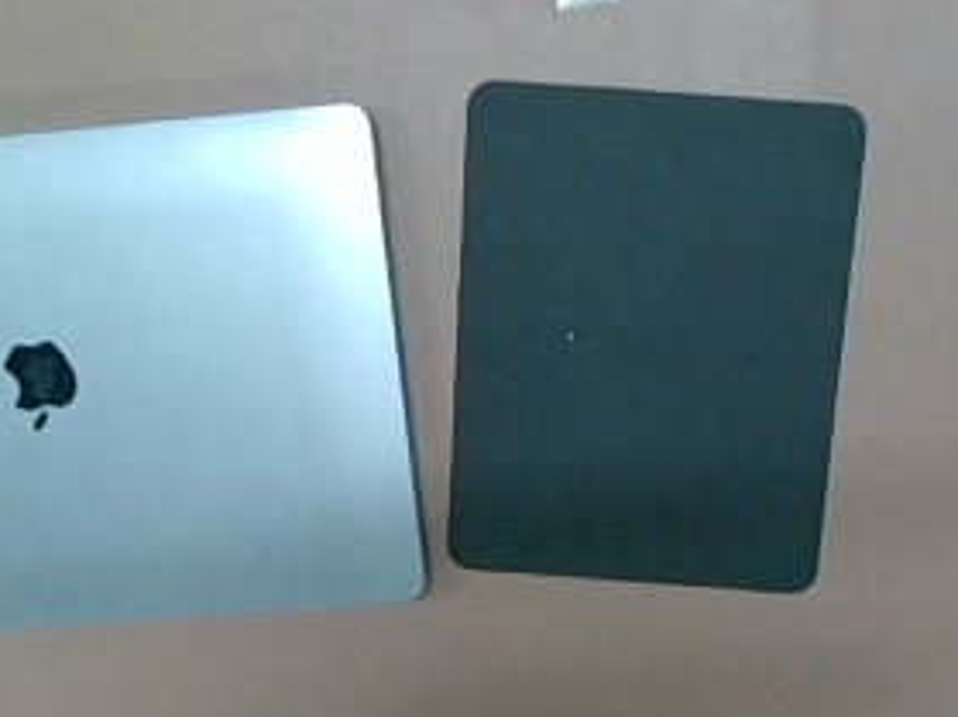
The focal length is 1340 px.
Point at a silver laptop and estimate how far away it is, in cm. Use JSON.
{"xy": [36, 379], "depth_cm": 56.5}
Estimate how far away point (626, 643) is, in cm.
59.5
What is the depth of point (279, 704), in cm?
60.8
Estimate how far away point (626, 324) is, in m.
0.560
